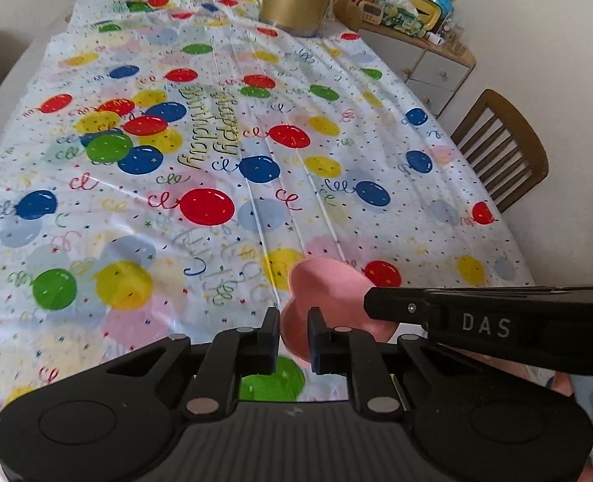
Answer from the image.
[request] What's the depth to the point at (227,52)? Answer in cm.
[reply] 44.0
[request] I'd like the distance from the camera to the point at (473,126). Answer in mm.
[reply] 1026
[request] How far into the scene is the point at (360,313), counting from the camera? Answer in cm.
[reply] 17.7
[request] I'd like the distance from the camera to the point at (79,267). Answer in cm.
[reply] 21.0
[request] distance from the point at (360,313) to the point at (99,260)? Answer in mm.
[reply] 209
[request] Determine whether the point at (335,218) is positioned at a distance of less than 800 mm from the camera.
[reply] yes
